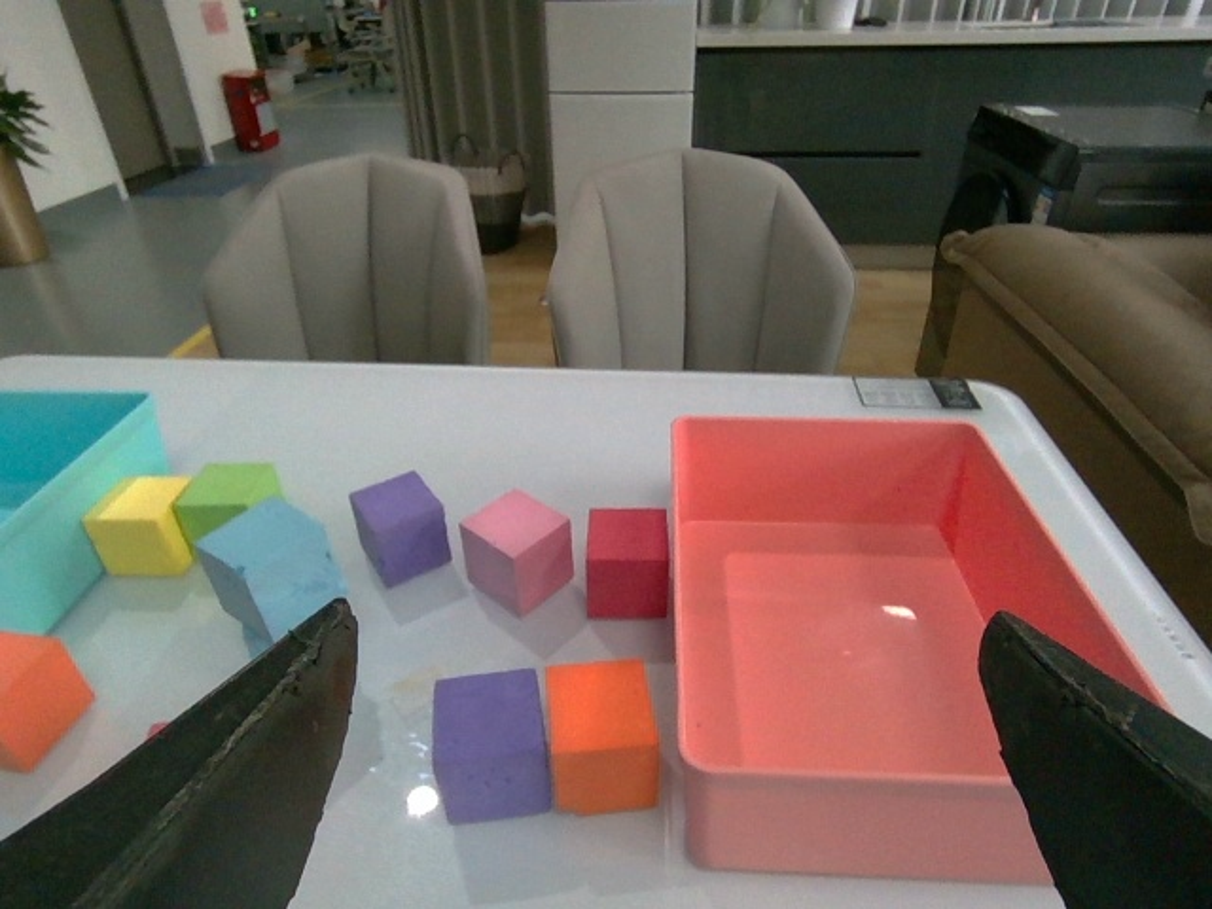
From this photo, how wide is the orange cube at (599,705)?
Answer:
5.9 cm.
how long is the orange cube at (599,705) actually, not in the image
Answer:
8.4 cm.
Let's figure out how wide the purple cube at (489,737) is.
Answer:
6.2 cm.
